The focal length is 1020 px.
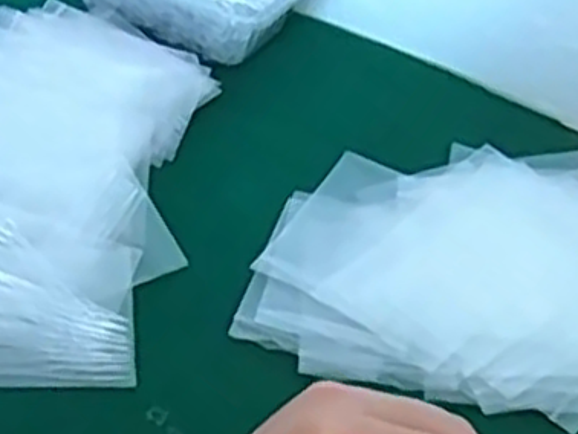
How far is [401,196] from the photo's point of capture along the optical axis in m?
0.62

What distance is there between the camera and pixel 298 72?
71.3cm

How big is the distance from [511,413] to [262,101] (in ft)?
0.89

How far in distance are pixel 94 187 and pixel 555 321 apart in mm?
260

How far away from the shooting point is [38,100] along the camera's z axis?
591mm

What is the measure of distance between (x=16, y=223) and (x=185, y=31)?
0.22 meters

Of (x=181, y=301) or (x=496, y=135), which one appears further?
(x=496, y=135)

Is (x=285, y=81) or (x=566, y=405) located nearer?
(x=566, y=405)

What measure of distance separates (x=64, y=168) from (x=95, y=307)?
0.09 m

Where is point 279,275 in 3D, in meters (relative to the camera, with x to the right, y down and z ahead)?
(-0.006, 0.033, 0.565)

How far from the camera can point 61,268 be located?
52.8cm

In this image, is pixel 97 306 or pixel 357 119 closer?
pixel 97 306

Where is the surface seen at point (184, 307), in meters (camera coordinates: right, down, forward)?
(-0.055, 0.048, 0.535)

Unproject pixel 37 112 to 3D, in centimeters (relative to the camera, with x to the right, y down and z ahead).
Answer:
(-14.6, -6.1, 58.6)

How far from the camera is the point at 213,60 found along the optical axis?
0.70 meters

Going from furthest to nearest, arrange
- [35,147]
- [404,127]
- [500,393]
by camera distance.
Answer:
[404,127]
[35,147]
[500,393]

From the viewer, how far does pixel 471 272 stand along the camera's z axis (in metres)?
0.57

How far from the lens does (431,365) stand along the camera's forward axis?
52.4 centimetres

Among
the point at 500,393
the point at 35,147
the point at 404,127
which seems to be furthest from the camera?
the point at 404,127

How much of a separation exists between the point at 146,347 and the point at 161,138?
0.516 feet

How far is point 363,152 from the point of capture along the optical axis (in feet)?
2.18

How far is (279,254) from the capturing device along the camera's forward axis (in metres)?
0.58

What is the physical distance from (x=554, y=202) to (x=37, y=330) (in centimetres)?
31.2
